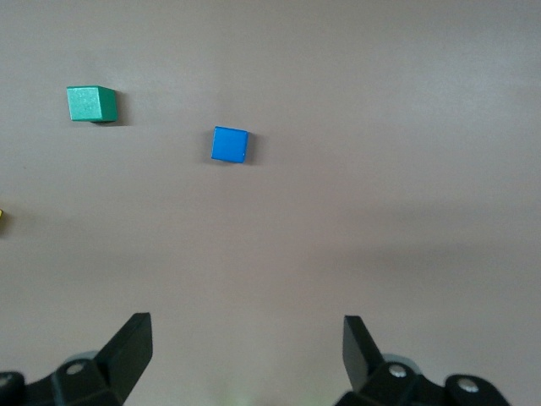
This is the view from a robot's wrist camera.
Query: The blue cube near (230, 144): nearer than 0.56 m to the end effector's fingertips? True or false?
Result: True.
